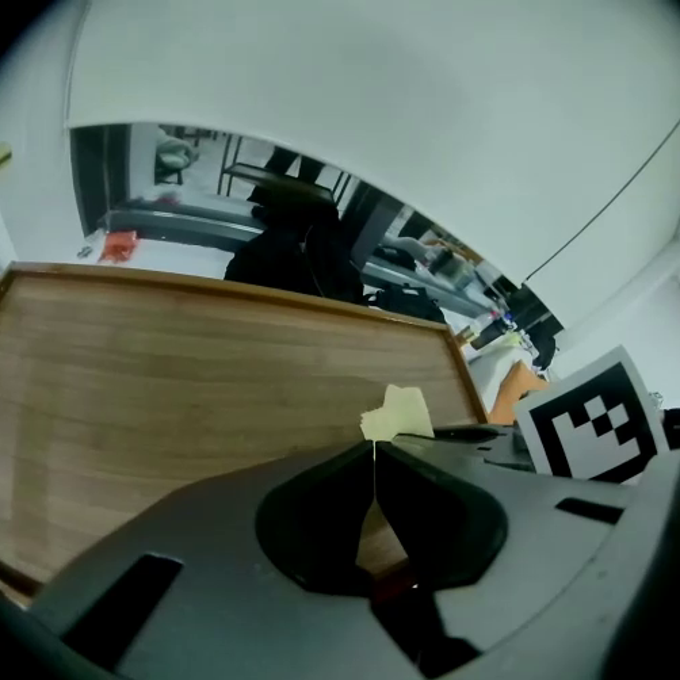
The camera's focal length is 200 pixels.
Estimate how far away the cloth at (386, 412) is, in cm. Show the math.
Actual size ≈ 6.2 cm
Opposite edges: (362, 415), (427, 409)
Apparent size = √((427 - 362)² + (415 - 409)²) = 65 px
Distance = focal length · actual size / apparent size = 200 · 6.2 / 65 = 19.1 cm
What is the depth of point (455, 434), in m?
0.17
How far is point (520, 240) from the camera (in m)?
0.65
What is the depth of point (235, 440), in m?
0.13
